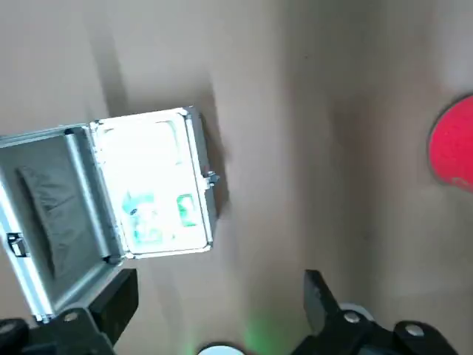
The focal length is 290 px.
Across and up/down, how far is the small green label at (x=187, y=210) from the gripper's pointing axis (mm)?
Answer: 89 left and 47 down
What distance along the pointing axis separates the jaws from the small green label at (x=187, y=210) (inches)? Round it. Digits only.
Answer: 14
